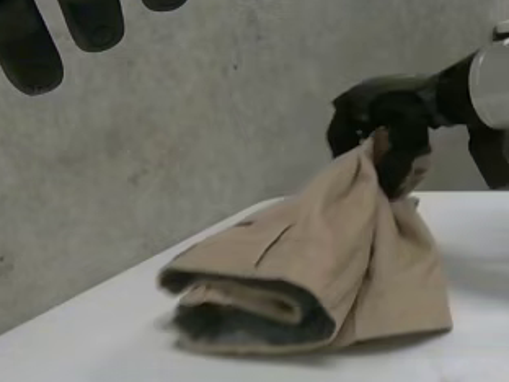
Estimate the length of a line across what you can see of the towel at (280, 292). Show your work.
True size ≈ 24.0 cm
Endpoints: (179, 338), (424, 227)
Apparent size = √((424 − 179)² + (338 − 227)²) = 269 px
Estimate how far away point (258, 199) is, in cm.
101.3
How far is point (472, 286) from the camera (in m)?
0.551
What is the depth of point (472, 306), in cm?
51.7
